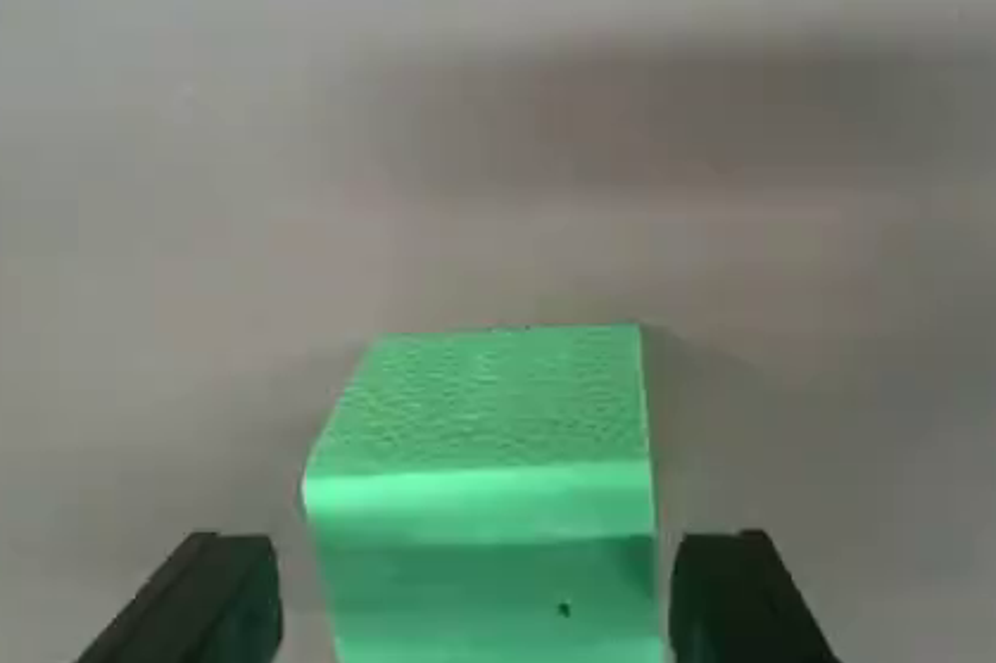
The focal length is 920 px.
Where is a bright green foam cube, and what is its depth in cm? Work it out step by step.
Pixel: (495, 531)
Endpoints: (313, 545), (660, 536)
Size in the image = √((660 - 313)² + (545 - 536)²) = 347 px
Physical size ≈ 6.0 cm
Distance from the camera = focal length × physical size / size in the image = 920 × 6.0 / 347 = 15.9 cm
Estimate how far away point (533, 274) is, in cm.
20.0
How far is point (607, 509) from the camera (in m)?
0.155
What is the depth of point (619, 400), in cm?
17.1
